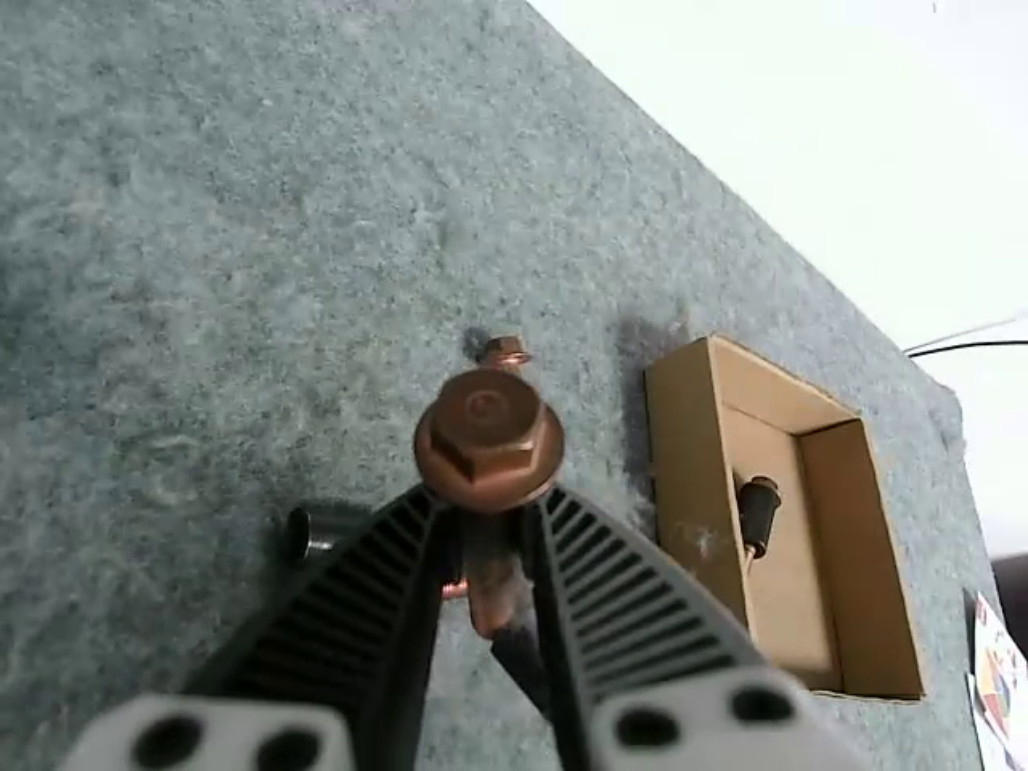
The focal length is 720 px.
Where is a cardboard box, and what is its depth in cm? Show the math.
Position in the image: (823, 603)
Edges: (729, 340), (809, 686)
Span in the image = sqrt((809 - 729)**2 + (686 - 340)**2) = 355 px
True span ~ 17.6 cm
Distance = focal length * true span / span in the image = 720 * 17.6 / 355 = 35.7 cm
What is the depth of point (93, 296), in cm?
19.0
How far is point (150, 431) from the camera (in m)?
0.188
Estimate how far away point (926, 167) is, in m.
0.483
